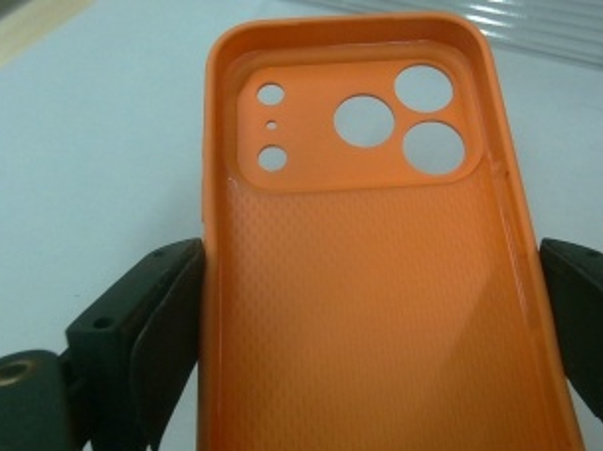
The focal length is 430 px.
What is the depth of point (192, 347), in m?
0.08
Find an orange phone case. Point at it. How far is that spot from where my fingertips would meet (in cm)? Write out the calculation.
Where the fingertips would meet: at (368, 262), depth: about 11.2 cm
Orange phone case: at (382, 370), depth: about 8.4 cm
Ahead = object depth - fingertip depth = 8.4 - 11.2 = -2.8 cm
Right of the fingertips: about 0.0 cm
Down from the fingertips: about 2.0 cm
Straight-line distance = sqrt(ahead^2 + right^2 + down^2) = sqrt((-2.8)^2 + 0.0^2 + 2.0^2) = 3.4 cm
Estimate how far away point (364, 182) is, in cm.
9.7
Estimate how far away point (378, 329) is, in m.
0.09
